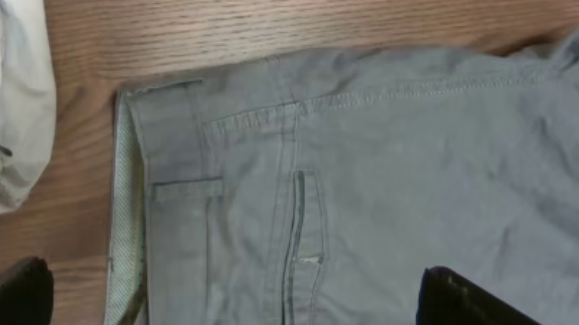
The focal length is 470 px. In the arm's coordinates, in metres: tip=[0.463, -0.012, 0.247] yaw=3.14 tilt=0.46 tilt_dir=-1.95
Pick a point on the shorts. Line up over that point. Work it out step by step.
Shorts: at (396, 205)
Going straight down, the gripper lands at: (174, 153)
Gap right in the image ≈ 0.173 m
Gap up in the image ≈ -0.042 m
Image right, in the arm's axes = (cos(yaw), sin(yaw)) = (cos(3.14), sin(3.14)) = (-1.000, 0.002)
Image up, in the arm's axes = (-sin(yaw), cos(yaw)) = (-0.002, -1.000)
Move = gap right × image right + gap up × image up = 0.173 × (-1.000, 0.002) + (-0.042) × (-0.002, -1.000) = (-0.173, 0.042) m
New position = tip + move = (0.463, -0.012) + (-0.173, 0.042) = (0.290, 0.030) m
Distance to move = √((-0.173)² + 0.042²) = 0.178 m
Lined up before moving (within 0.02 m)? 0.178 ≥ 0.02, so no
